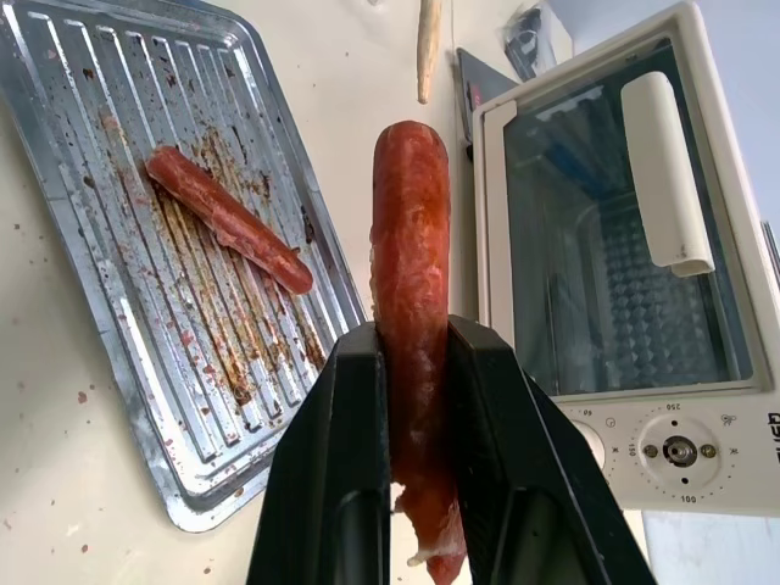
**Is it the wooden skewer or the sausage located at x=239, y=230 that's closer to the camera?**
the wooden skewer

**gripper aperture needed for the sausage located at x=239, y=230? Measure in centimeters.**
1.8 cm

**Determine the length of the sausage located at x=239, y=230. Measure in centimeters.**
9.3 cm

**What distance is the tray from the camera at? Measure in centimeters.**
21.4 cm

